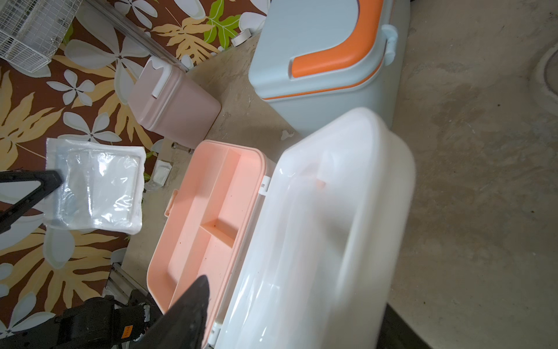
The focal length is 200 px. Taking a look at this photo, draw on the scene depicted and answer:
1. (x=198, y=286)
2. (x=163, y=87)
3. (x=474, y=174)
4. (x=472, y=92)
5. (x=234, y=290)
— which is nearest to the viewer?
(x=198, y=286)

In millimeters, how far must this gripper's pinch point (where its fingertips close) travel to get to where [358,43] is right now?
184

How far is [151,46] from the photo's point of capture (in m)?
0.739

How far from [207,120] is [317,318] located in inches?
21.68

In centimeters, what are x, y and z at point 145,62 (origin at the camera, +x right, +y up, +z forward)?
(-50.2, 39.4, 74.6)

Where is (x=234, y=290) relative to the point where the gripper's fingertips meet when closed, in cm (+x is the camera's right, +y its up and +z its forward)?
(-4.2, -5.5, 9.7)

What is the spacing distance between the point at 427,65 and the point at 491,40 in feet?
0.213

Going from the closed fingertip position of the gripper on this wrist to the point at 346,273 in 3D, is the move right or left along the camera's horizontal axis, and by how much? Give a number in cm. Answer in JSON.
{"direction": "right", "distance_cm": 2.1}

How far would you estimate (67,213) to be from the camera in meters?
0.222

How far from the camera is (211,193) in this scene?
1.001 feet

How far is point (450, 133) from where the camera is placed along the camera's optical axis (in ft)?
0.788

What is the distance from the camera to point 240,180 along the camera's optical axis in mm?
301

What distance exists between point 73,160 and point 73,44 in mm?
633

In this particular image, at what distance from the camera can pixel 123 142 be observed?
690 mm

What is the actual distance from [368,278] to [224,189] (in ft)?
0.891

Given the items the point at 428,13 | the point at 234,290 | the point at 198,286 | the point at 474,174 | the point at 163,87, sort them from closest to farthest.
the point at 198,286, the point at 234,290, the point at 474,174, the point at 428,13, the point at 163,87

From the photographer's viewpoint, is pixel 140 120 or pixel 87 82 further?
pixel 87 82

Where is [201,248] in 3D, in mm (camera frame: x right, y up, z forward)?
(-115, -106, 297)

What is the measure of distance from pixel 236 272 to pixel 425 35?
40.3 centimetres

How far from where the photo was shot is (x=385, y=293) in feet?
0.209

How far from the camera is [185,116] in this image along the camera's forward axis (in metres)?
0.502

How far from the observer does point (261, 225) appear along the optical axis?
18.7cm

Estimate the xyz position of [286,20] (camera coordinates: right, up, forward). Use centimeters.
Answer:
(1.2, 17.0, 23.2)

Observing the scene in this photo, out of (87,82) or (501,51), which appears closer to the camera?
(501,51)

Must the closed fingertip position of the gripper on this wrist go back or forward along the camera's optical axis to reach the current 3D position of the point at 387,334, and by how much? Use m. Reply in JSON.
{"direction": "back", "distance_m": 0.033}

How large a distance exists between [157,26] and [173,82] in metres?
0.403

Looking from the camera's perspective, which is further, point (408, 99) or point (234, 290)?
point (408, 99)
